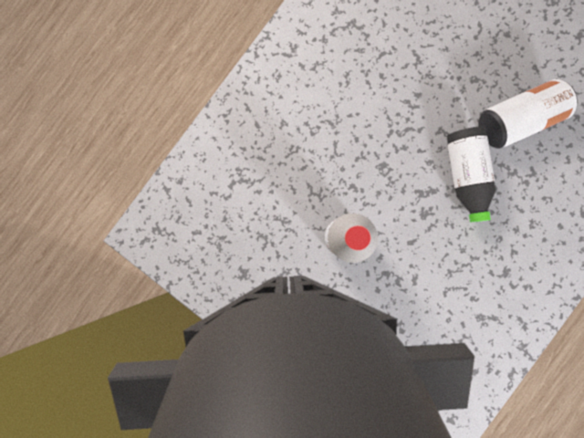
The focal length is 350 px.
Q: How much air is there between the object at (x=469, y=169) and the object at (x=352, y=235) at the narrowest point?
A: about 156 mm
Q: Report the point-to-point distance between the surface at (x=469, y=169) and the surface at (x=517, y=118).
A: about 101 mm
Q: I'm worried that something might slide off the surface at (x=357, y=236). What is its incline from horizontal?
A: about 0°
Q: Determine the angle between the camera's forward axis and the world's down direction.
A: about 4°
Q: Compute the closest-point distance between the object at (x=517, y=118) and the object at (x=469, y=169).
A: about 6 mm
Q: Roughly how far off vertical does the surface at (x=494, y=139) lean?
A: about 0°
